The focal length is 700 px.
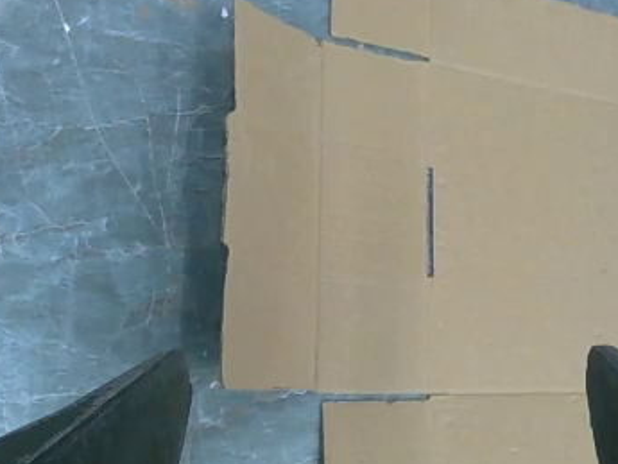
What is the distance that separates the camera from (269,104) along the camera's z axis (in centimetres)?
35.1

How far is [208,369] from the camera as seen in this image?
12.45 inches

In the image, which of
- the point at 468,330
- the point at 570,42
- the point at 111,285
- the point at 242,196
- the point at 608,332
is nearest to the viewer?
the point at 111,285

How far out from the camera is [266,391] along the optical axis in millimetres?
322

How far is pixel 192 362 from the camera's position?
1.031 ft

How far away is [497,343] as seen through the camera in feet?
1.202

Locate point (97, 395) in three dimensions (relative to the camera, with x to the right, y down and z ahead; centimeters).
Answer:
(-3.5, 2.7, 12.0)

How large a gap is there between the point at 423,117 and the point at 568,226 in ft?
0.357

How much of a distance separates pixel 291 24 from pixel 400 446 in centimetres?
21.9

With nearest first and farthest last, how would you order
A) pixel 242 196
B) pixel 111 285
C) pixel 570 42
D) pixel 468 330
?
pixel 111 285 → pixel 242 196 → pixel 468 330 → pixel 570 42

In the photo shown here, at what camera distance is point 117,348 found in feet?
1.003

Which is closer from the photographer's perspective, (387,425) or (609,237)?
(387,425)

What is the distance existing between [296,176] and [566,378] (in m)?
0.188

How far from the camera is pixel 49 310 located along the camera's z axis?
0.301 meters

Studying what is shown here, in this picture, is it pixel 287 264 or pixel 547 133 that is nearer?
pixel 287 264

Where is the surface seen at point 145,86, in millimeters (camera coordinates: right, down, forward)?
(-73, -66, 333)

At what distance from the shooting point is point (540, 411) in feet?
1.200

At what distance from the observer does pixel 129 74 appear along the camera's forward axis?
332 mm

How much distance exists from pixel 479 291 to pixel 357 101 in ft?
0.392

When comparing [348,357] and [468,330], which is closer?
[348,357]

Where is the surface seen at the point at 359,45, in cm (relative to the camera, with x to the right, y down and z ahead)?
(2.7, -9.8, 37.6)

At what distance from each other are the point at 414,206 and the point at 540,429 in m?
0.139

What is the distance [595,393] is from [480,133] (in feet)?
0.900
